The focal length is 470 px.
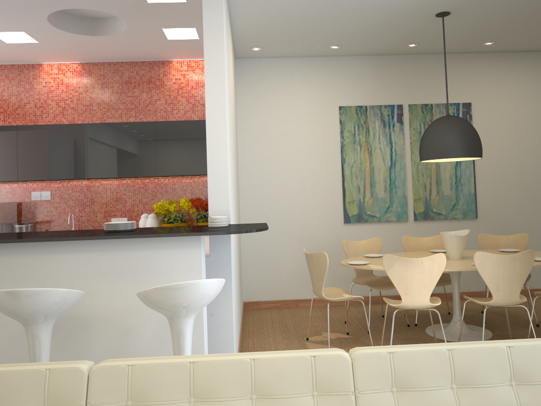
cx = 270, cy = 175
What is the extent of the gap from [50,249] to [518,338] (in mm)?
4109

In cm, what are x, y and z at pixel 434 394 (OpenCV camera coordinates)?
(48, 65, 139)

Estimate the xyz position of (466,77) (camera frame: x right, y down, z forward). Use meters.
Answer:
(2.56, -1.28, 6.11)

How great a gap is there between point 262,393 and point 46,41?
4968 mm

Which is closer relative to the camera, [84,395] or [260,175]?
[84,395]

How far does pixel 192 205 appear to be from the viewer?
5567mm

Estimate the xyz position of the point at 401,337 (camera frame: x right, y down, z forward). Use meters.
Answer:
(1.27, 1.57, 4.55)

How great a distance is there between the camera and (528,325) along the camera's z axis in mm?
4763

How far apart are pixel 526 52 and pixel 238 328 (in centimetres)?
514

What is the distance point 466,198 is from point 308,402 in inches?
207

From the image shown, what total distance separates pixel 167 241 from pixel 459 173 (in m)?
4.47

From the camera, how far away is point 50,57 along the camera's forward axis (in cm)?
571

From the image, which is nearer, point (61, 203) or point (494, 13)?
point (494, 13)

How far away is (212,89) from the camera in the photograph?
3.48 metres

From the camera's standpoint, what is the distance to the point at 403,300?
3828 millimetres

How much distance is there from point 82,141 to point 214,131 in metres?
2.76

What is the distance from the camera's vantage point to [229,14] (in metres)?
4.56

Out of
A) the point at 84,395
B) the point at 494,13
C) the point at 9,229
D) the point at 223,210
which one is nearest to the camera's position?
the point at 84,395

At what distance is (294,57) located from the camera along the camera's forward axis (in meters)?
6.04

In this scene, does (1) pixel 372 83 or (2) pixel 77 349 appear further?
(1) pixel 372 83

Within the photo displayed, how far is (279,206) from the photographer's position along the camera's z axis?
5942 mm

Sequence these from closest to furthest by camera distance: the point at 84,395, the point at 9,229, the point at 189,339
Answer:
the point at 84,395 → the point at 189,339 → the point at 9,229

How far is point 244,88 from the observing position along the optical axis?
600cm
